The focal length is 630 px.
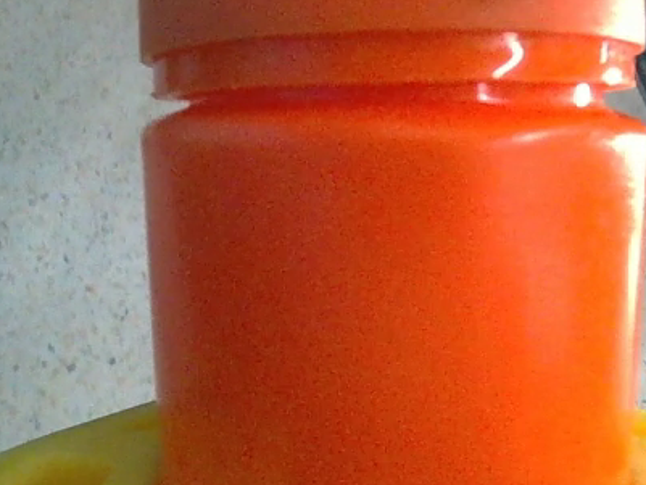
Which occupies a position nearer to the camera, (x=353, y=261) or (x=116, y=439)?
(x=353, y=261)

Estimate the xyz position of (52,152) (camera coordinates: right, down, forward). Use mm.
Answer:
(-160, -54, 385)

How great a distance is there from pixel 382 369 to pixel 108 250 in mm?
316

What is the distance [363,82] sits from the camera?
1.98 inches

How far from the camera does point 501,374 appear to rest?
2.03 inches

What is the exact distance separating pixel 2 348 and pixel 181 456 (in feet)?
0.90

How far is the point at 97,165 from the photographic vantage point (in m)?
0.38

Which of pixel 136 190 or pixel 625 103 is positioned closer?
pixel 136 190

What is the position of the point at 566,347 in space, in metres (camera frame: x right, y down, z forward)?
(0.021, 0.009, 0.053)

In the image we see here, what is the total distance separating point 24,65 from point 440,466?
1.502 ft

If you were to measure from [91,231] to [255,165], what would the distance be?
324 mm

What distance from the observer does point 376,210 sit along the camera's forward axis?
4.9 centimetres

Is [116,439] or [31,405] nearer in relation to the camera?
[116,439]

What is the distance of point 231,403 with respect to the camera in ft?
0.19

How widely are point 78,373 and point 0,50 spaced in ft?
0.86

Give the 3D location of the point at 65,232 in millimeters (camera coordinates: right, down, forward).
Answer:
(-137, -6, 349)

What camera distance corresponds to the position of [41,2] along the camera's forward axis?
48.6 cm

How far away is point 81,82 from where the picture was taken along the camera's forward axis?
43.1 centimetres

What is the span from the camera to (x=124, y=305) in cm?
32.5

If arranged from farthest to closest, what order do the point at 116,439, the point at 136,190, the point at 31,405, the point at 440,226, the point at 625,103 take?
1. the point at 625,103
2. the point at 136,190
3. the point at 31,405
4. the point at 116,439
5. the point at 440,226

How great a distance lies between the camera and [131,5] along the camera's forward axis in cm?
50.0

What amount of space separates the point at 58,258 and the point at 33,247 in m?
0.02

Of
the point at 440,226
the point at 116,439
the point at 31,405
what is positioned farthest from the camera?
the point at 31,405
